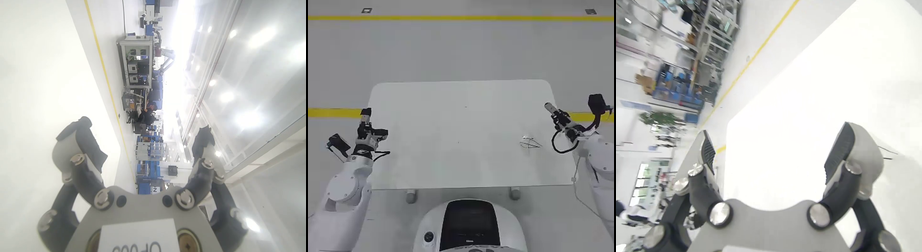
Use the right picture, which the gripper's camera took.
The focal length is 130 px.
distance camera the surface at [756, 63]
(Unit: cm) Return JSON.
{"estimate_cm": 237.0}
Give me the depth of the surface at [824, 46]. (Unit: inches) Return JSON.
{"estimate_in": 16.5}
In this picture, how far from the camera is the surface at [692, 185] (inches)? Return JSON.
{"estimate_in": 2.9}
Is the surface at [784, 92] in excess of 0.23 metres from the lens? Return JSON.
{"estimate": true}
